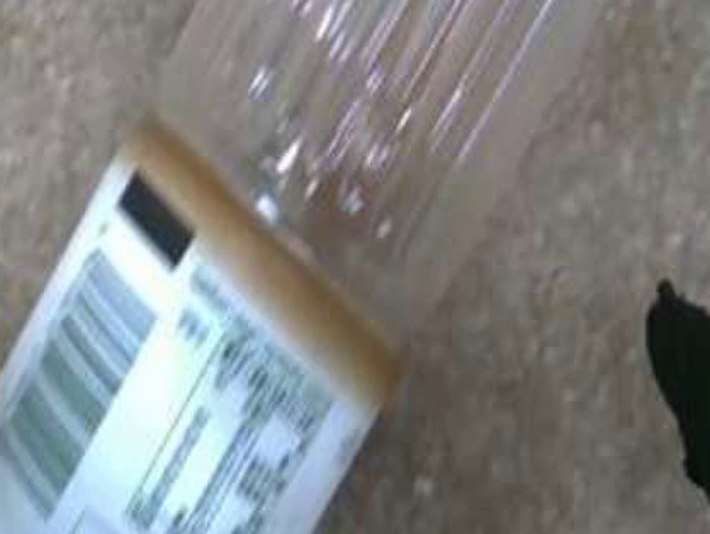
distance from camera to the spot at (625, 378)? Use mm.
139 millimeters

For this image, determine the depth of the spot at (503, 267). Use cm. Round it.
14 centimeters

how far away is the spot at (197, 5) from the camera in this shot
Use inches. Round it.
6 inches

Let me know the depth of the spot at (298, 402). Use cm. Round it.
10 centimeters

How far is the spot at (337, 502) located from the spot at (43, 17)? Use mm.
95 millimeters

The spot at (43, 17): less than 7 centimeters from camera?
no

